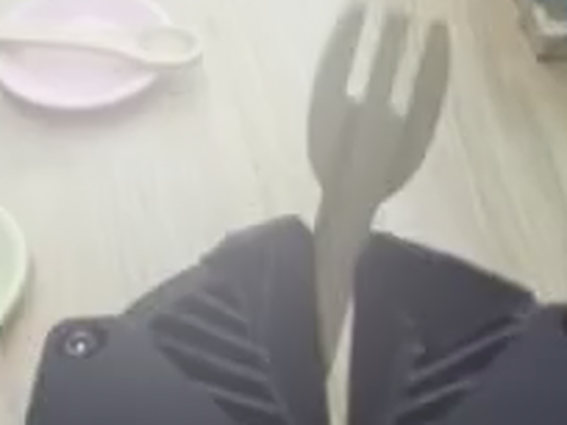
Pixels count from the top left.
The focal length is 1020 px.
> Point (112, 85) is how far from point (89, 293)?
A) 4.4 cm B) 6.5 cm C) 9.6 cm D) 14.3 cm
C) 9.6 cm
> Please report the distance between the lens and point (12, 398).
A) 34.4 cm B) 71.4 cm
A) 34.4 cm
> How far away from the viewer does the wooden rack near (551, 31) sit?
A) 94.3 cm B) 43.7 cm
B) 43.7 cm
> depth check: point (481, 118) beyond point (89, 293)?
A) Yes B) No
A) Yes
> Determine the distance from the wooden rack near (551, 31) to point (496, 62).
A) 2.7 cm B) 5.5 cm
A) 2.7 cm
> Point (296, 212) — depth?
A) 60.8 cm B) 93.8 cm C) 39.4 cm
C) 39.4 cm
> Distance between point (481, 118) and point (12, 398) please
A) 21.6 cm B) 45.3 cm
A) 21.6 cm
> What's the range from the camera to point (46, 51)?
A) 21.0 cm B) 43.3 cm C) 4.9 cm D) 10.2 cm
B) 43.3 cm
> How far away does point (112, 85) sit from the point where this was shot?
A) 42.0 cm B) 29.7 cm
A) 42.0 cm
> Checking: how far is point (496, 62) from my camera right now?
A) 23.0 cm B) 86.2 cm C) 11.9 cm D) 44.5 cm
D) 44.5 cm
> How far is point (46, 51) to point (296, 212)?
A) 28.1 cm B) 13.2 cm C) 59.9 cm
B) 13.2 cm
